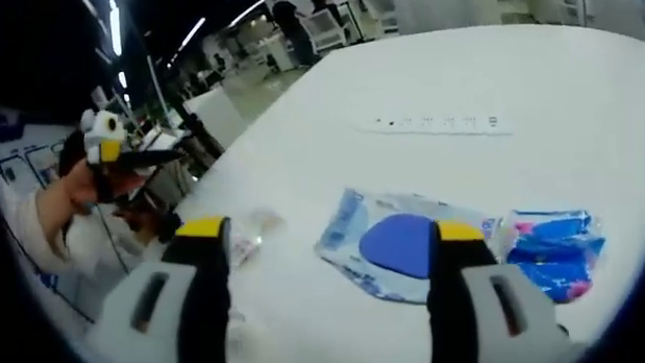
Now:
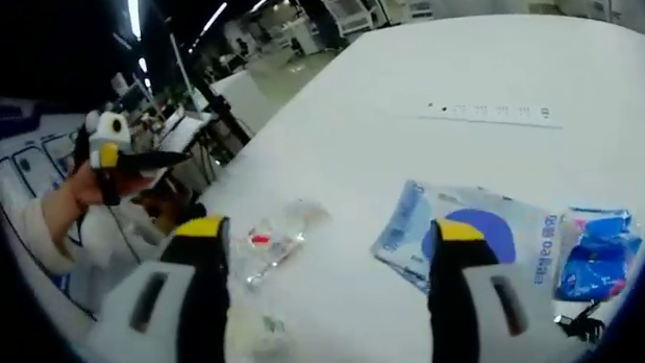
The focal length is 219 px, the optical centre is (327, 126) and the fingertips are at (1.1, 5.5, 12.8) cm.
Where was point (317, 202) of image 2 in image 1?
[274, 210]
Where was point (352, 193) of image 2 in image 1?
[303, 202]
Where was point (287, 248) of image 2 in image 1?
[245, 250]
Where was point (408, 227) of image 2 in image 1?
[348, 231]
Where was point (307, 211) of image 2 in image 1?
[266, 217]
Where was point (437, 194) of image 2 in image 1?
[374, 201]
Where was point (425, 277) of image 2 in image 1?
[361, 275]
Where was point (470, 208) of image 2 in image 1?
[404, 213]
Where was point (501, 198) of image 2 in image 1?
[437, 204]
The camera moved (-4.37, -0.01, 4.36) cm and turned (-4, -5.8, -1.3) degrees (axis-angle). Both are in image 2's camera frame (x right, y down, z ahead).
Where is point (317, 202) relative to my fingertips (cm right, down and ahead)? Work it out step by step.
Same point in image 1: (274, 210)
Lens distortion: too large to triangulate
Depth by eye ≈ 34.0 cm
Right of the camera ≈ -1.6 cm
Down from the camera ≈ 12.4 cm
Offset = (right, down, depth) - fingertips = (-1.6, 12.4, 34.0) - (1.1, 5.5, 12.8) = (-2.7, 6.9, 21.2) cm
Between the fingers? no
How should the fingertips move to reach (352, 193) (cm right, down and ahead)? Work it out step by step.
Same point in image 1: (303, 202)
Lens distortion: too large to triangulate
Depth by eye ≈ 32.3 cm
Right of the camera ≈ 3.9 cm
Down from the camera ≈ 10.3 cm
Offset = (right, down, depth) - fingertips = (3.9, 10.3, 32.3) - (1.1, 5.5, 12.8) = (2.8, 4.8, 19.5) cm
Between the fingers? no
